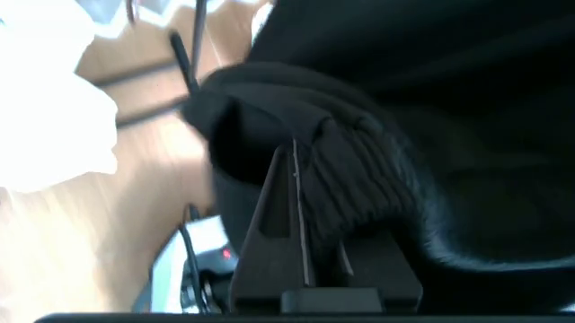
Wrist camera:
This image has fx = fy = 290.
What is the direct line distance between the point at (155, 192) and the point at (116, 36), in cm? The distance is about 60.2 cm.
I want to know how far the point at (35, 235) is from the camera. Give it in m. The depth is 0.947 m.
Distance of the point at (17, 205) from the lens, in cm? Estimated at 93.8 cm.
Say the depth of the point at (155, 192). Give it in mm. It's roughly 1093 mm from the lens.
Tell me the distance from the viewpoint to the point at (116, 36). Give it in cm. Somewhere near 107.6 cm.
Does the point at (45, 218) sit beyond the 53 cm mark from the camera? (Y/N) Y.
